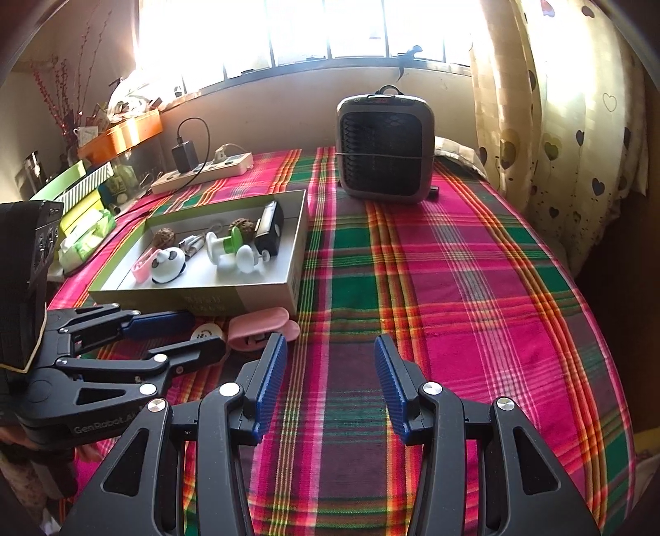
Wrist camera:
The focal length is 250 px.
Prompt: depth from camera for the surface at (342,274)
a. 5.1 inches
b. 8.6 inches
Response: b

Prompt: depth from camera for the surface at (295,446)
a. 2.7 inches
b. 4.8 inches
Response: b

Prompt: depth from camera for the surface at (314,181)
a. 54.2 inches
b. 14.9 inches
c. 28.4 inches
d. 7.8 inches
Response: b

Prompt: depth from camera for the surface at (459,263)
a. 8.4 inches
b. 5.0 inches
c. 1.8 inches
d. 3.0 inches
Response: a

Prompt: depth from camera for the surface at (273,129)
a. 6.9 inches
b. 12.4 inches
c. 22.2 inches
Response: c

